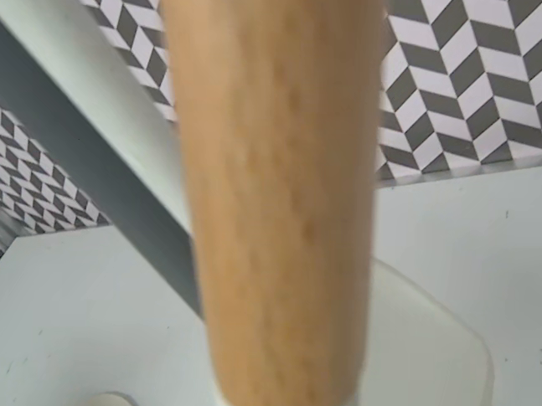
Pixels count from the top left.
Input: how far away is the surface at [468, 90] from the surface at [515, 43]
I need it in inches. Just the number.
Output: 1.7
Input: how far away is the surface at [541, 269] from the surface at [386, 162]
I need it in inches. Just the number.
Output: 5.7
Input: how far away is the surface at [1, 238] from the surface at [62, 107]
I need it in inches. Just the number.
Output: 29.6
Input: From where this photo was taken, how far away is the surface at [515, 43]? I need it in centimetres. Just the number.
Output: 34.9
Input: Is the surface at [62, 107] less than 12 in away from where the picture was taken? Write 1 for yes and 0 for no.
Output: 1
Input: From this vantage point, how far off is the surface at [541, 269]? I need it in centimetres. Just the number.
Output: 34.9
